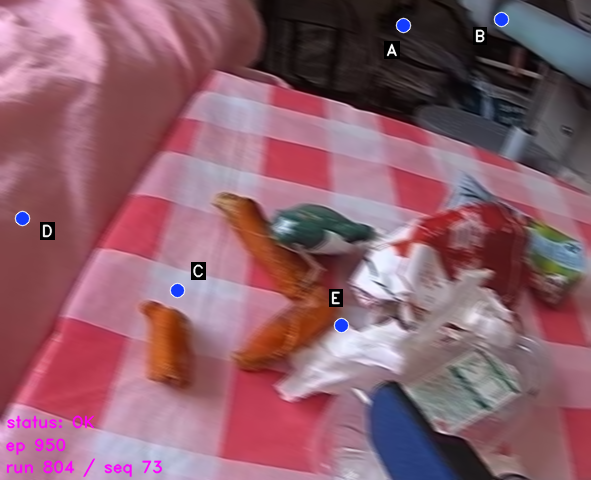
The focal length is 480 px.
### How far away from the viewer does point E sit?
28.0 cm.

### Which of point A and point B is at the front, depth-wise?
Point B.

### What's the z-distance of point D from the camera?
24.1 cm.

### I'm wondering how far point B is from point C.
80.6 cm.

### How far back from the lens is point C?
26.8 cm.

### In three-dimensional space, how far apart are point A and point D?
152.0 cm.

